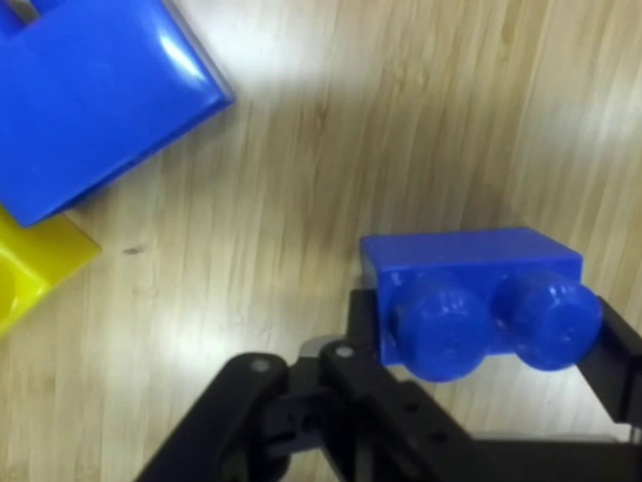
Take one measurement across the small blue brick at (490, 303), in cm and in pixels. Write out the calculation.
Actual span ≈ 5.9 cm
Edge pixels: (378, 310), (596, 298)
Apparent span = √((596 − 378)² + (310 − 298)²) = 218 px
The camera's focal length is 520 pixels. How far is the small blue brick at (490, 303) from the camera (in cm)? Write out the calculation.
Distance from the camera = focal length × actual span / apparent span = 520 × 5.9 / 218 = 14.1 cm
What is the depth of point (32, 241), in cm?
13.9
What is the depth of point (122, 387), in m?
0.18
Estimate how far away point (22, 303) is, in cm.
13.3
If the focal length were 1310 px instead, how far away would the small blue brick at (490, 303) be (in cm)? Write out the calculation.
Distance from the camera = focal length × actual span / apparent span = 1310 × 5.9 / 218 = 35.5 cm
